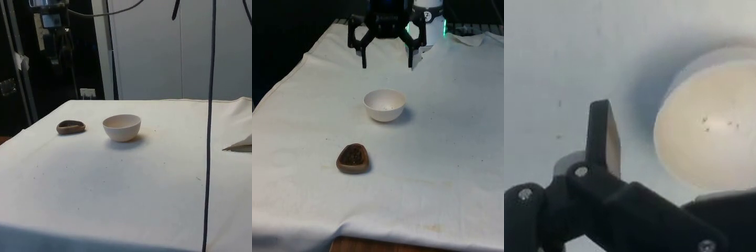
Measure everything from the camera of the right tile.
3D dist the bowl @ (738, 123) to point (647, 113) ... 7.2 centimetres.
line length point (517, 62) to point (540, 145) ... 7.9 centimetres.
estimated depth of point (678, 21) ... 48.1 centimetres.
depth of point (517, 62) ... 50.3 centimetres.
